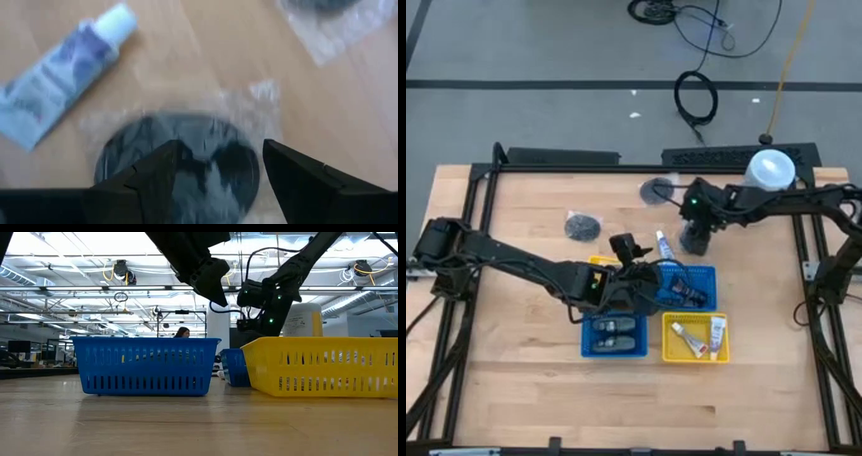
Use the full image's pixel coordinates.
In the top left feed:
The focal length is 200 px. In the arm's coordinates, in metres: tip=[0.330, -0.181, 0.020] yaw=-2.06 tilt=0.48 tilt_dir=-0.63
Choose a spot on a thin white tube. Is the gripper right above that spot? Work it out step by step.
Thin white tube: pixel (59, 78)
Where the gripper would land: (215, 146)
Error right in the picture ≈ -0.087 m
Error up in the picture ≈ 0.038 m
Picture right, in the arm's axes = (cos(yaw), sin(yaw)) = (cos(-2.06), sin(-2.06)) = (-0.470, -0.883)
Picture up, in the arm's axes = (-sin(yaw), cos(yaw)) = (0.883, -0.470)
Move = error right * picture right + error up * picture up = -0.087 * (-0.470, -0.883) + 0.038 * (0.883, -0.470) = (0.074, 0.059) m
Target = tip + move = (0.330, -0.181) + (0.074, 0.059) = (0.404, -0.122) m
Distance to move = sqrt(0.074^2 + 0.059^2) = 0.095 m
Lined up (within 0.02 m)? 0.095 >= 0.02, so no
